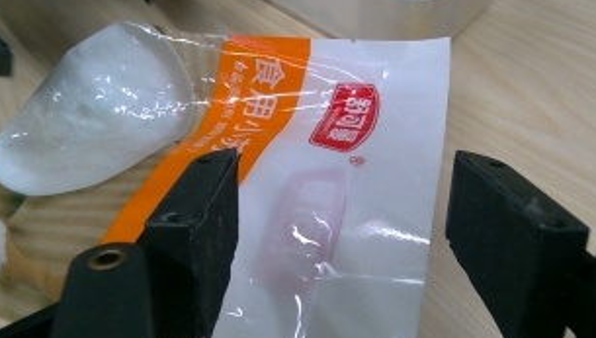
From the camera's point of view, which is nearer: pixel (x=98, y=114) or pixel (x=555, y=0)? Format: JSON
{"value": "pixel (x=98, y=114)"}
What's the camera-distance offset of pixel (x=245, y=98) beyond pixel (x=526, y=335)? (Unit: cm) Round it. Format: JSON
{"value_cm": 10}
How far is pixel (x=96, y=190) from me, looking through this camera? (Unit: cm) Round it. Format: JSON
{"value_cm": 16}
How far does pixel (x=159, y=8) lie from the point of view of this shot? (Unit: cm) Round it. Format: JSON
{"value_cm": 26}
